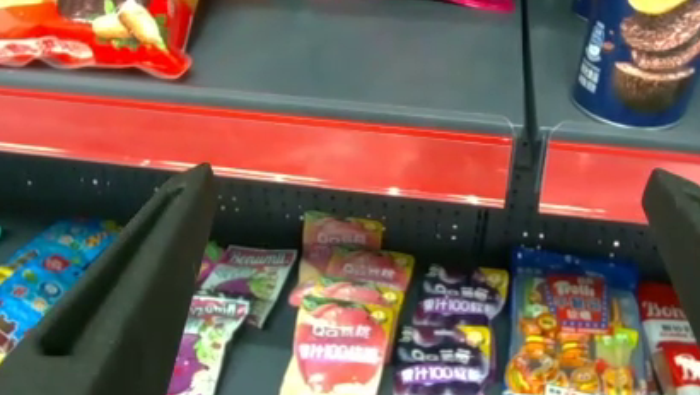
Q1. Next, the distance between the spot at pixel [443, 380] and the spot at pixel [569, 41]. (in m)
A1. 0.389 m

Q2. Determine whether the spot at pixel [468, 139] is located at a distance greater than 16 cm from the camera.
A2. Yes

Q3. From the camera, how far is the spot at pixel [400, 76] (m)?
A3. 0.352 m

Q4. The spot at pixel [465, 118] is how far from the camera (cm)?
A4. 30.8 cm

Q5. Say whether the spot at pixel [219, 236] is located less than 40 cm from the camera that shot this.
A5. No

